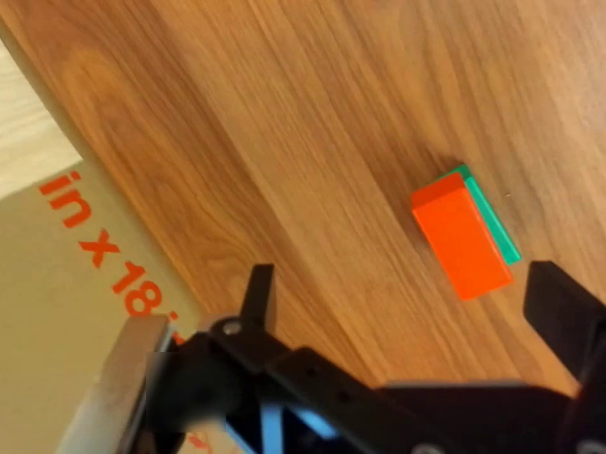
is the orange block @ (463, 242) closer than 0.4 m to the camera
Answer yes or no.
Yes
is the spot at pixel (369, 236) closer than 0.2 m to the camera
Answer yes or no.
No
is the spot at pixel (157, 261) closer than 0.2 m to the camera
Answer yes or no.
No
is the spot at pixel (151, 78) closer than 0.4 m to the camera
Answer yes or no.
Yes
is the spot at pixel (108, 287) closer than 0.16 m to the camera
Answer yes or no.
No
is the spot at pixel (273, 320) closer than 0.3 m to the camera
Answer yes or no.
Yes
